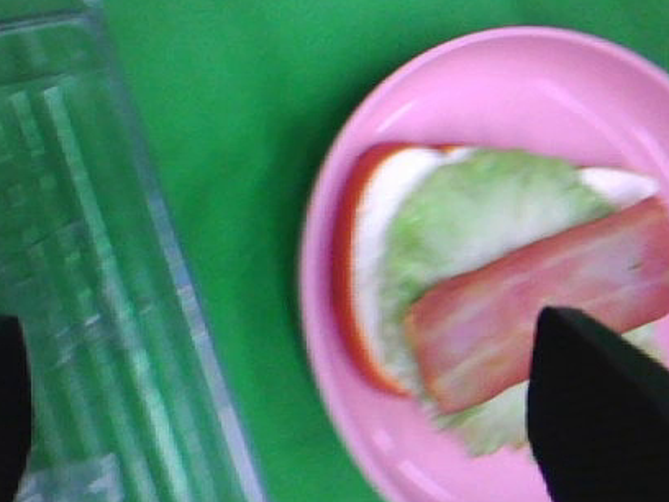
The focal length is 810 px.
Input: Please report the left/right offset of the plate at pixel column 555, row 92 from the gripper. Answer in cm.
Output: Close to 11.8 cm to the right.
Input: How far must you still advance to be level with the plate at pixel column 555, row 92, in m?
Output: Looks like 0.220 m.
